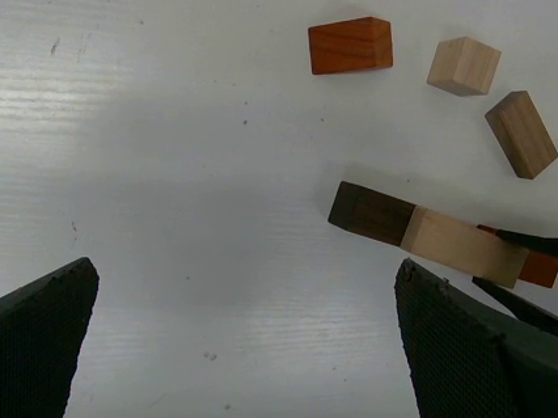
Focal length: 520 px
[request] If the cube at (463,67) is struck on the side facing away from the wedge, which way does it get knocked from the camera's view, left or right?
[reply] left
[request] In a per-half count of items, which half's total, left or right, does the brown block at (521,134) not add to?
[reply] left
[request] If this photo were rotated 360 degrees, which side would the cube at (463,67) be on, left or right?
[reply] right
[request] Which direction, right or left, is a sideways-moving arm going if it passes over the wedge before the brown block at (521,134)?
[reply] right
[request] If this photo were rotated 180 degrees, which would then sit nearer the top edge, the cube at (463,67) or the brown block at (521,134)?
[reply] the brown block
